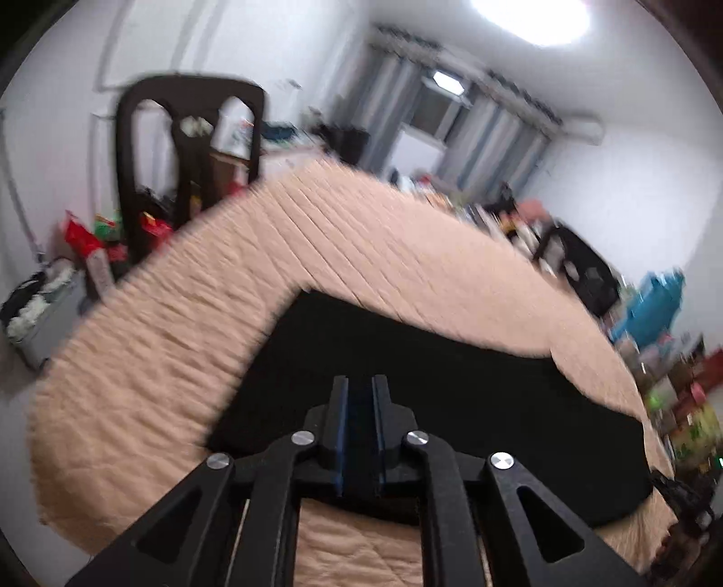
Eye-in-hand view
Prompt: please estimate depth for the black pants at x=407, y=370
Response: Roughly 22.1 cm.

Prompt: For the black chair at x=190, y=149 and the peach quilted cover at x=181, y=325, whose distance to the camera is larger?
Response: The black chair.

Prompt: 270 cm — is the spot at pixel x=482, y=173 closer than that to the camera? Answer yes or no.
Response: No.

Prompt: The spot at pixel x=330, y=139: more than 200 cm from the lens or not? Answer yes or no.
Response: Yes.

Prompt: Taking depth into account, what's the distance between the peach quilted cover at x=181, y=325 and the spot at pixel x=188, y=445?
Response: Roughly 8.7 cm.

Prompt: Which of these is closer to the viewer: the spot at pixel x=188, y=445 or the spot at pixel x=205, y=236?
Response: The spot at pixel x=188, y=445.

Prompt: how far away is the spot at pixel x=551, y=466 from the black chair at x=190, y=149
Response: Roughly 71.5 cm.

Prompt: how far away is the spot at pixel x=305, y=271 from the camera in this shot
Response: Roughly 26.9 cm.

